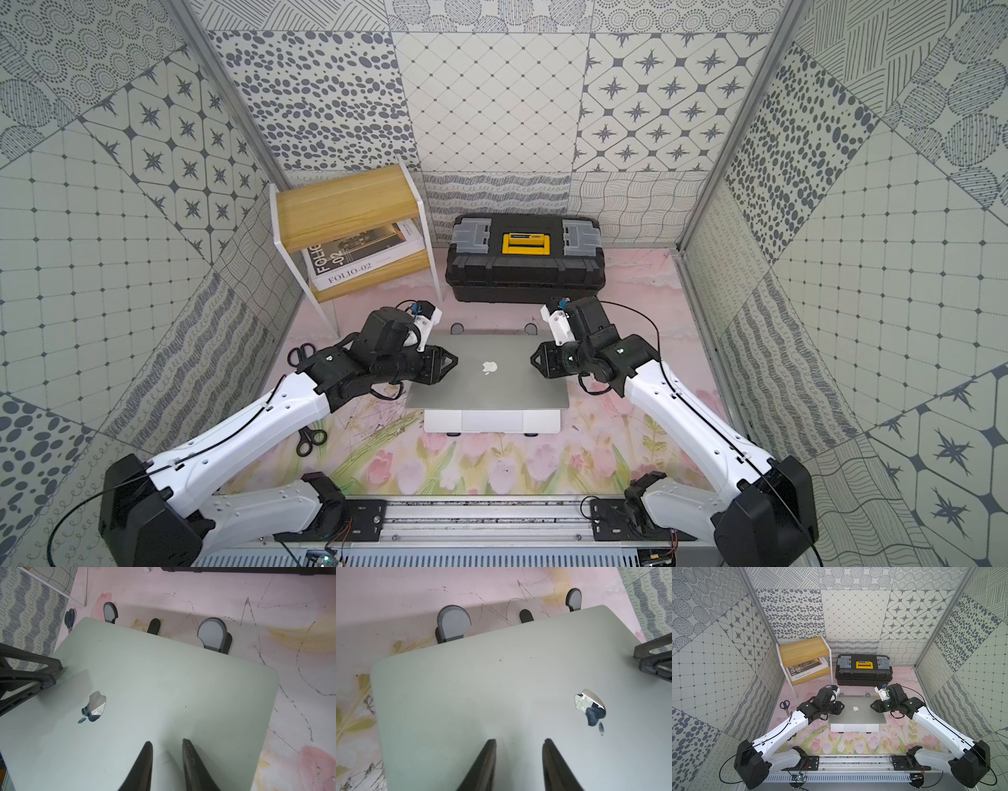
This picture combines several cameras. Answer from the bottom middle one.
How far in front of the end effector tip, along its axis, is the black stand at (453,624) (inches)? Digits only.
3.0
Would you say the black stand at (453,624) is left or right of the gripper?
left
